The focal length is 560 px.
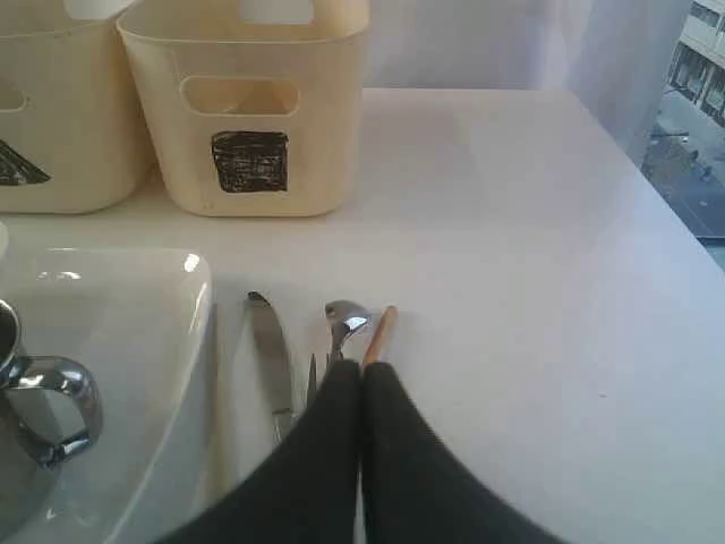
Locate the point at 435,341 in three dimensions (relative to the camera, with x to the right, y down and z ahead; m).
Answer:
(0.048, 0.060, 0.358)

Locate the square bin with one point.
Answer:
(245, 108)

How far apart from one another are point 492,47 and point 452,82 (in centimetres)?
6.6

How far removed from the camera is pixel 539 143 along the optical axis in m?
0.60

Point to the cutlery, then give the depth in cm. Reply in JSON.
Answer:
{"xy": [272, 363], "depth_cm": 33.8}

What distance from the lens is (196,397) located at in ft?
1.02

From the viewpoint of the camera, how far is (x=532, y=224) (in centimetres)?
48.0

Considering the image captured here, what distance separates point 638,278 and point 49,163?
1.531 feet

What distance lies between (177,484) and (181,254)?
180 mm

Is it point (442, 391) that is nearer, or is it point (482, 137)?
point (442, 391)

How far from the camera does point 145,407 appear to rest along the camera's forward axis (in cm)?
30.4

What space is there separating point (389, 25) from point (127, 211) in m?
0.43

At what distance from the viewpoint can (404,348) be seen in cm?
35.2

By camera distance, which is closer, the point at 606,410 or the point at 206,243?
the point at 606,410

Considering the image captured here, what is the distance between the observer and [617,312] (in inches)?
15.49

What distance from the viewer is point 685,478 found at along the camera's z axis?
0.29 meters

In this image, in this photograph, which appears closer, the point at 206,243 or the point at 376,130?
the point at 206,243

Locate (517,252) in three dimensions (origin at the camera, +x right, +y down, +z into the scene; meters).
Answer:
(0.124, 0.004, 0.446)

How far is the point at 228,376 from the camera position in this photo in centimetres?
32.8
